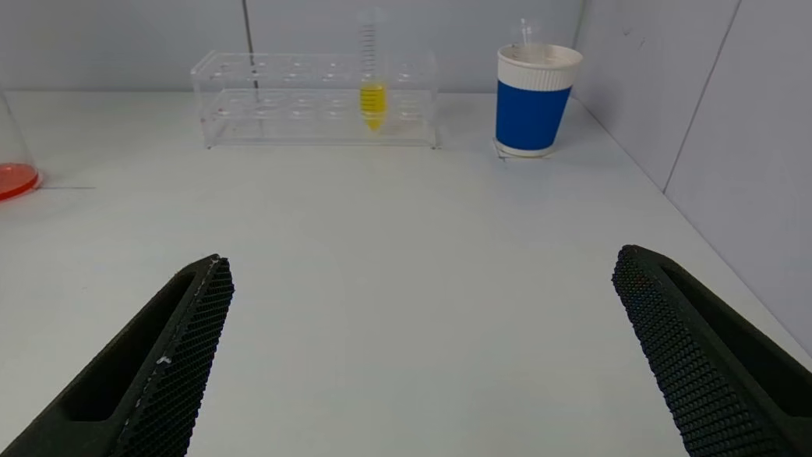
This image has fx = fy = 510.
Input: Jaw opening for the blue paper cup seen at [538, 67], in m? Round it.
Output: 0.06
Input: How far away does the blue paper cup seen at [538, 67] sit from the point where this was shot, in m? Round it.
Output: 0.44
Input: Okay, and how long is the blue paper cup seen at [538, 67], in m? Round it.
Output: 0.11
